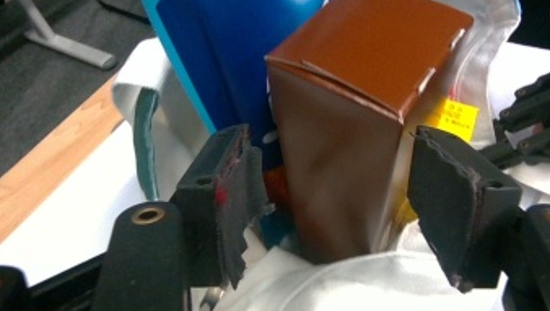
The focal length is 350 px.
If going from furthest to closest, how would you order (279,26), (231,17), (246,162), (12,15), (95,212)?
(12,15) → (95,212) → (279,26) → (231,17) → (246,162)

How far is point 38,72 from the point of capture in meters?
1.451

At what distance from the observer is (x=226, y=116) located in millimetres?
142

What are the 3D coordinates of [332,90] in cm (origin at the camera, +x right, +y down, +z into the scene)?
(2.0, -2.2, 11.8)

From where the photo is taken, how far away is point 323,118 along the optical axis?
0.129 m

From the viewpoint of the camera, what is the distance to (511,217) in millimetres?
71

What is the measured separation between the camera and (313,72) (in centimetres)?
12.0

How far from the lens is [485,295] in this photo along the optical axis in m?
0.224

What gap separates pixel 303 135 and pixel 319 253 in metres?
0.094

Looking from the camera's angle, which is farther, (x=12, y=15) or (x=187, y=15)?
(x=12, y=15)

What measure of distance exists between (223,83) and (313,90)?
0.113 feet

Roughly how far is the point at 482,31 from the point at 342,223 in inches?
7.19

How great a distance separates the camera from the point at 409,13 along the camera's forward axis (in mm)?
134

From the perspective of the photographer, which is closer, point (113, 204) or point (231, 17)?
point (231, 17)

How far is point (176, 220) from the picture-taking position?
71 millimetres

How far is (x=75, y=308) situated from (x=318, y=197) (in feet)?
0.381

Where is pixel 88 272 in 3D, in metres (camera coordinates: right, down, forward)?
(-0.036, 0.022, 0.071)

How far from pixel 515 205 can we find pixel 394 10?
95mm

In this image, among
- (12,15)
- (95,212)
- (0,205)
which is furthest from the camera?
(12,15)

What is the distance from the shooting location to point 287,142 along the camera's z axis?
6.03 inches

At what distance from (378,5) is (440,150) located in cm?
7.9

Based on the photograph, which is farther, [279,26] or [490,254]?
[279,26]

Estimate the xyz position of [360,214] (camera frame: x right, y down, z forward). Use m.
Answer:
(0.038, 0.026, 0.156)
